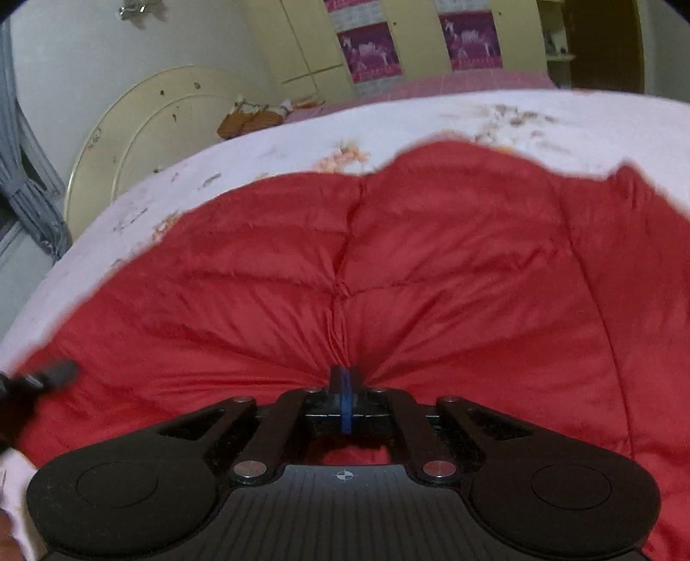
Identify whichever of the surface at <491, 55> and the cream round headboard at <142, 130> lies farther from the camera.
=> surface at <491, 55>
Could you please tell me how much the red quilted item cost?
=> Sorry, the photo can't show its price.
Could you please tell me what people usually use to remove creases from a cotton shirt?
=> A clothes iron
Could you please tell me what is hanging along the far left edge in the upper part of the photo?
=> It is a gathered grey-blue curtain.
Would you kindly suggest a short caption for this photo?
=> Gripper working over a bed
